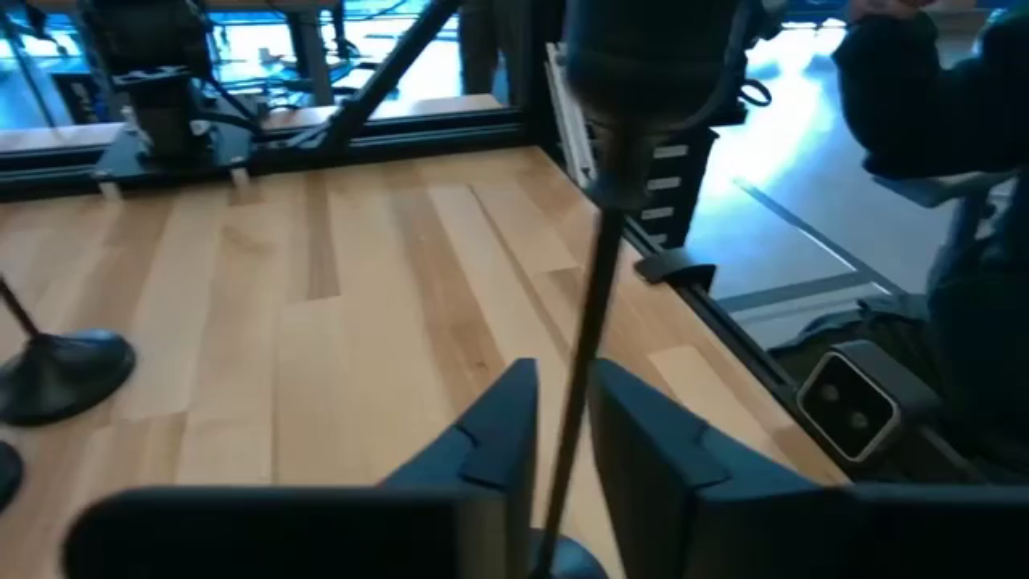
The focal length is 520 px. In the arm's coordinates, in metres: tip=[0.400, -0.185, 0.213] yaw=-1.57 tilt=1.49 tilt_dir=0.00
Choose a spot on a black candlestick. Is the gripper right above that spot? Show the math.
Black candlestick: pixel (69, 369)
Where the gripper would land: (566, 385)
Gap right in the image ≈ -0.270 m
Gap up in the image ≈ 0.159 m
Image right, in the arm's axes = (cos(yaw), sin(yaw)) = (cos(-1.57), sin(-1.57)) = (0.001, -1.000)
Image up, in the arm's axes = (-sin(yaw), cos(yaw)) = (1.000, 0.001)
Move = gap right × image right + gap up × image up = -0.270 × (0.001, -1.000) + 0.159 × (1.000, 0.001) = (0.159, 0.270) m
New position = tip + move = (0.400, -0.185) + (0.159, 0.270) = (0.559, 0.085) m
Length of the move = √(0.159² + 0.270²) = 0.313 m
Lined up (within 0.02 m)? 0.313 ≥ 0.02, so no
